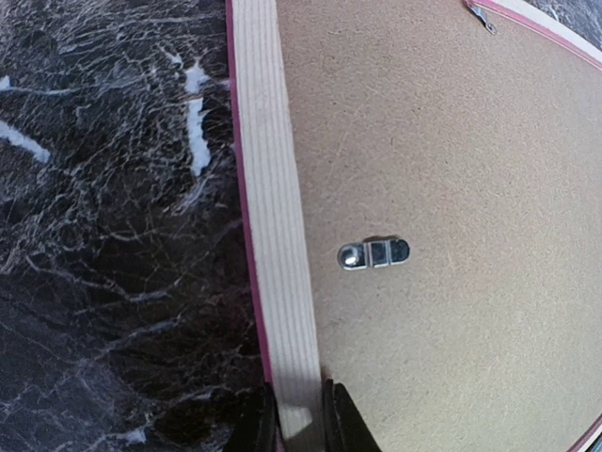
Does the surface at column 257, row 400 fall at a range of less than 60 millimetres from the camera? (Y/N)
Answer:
N
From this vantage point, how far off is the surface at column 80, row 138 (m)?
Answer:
The depth is 0.088 metres.
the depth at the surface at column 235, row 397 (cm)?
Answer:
Somewhere near 10.0 centimetres.
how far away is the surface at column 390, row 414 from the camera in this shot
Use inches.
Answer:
The surface at column 390, row 414 sits about 4.1 inches away.
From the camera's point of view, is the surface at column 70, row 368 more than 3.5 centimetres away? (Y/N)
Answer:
Y
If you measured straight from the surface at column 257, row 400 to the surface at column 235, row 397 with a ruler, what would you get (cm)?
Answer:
It comes to 2.6 centimetres.
